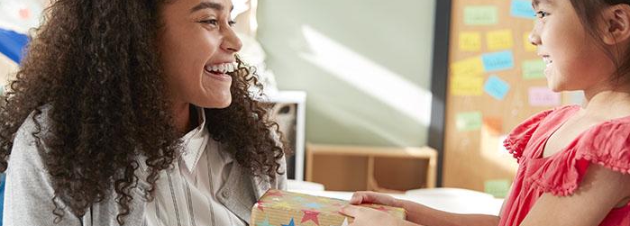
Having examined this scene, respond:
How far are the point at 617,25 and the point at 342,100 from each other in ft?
8.71

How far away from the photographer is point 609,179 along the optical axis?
104 cm

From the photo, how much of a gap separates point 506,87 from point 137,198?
9.06 ft

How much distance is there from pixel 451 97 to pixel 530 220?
104 inches

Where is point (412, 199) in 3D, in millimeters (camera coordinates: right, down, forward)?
(345, 307, 2761)

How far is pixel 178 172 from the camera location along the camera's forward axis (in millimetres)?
1276

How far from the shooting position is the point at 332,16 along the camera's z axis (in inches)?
144

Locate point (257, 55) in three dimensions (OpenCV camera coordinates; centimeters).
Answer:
(-26, -26, 360)

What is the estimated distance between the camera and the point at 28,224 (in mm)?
1147

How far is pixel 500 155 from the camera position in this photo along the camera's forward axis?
374 centimetres

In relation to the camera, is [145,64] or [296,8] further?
[296,8]

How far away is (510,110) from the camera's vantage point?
12.1 feet

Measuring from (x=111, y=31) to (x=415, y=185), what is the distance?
2.80 metres

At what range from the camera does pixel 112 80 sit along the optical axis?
3.96 feet

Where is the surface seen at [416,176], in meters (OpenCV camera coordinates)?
(0.50, 0.31, 3.82)

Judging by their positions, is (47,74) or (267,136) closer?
(47,74)

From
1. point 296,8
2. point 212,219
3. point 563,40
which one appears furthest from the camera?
point 296,8

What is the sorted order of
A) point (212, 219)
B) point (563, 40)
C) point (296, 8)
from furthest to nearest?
point (296, 8) → point (212, 219) → point (563, 40)

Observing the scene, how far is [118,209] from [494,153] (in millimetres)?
2803

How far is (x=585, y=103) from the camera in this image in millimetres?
1188

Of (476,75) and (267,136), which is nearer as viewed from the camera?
(267,136)

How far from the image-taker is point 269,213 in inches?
43.0

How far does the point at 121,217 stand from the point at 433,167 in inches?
102
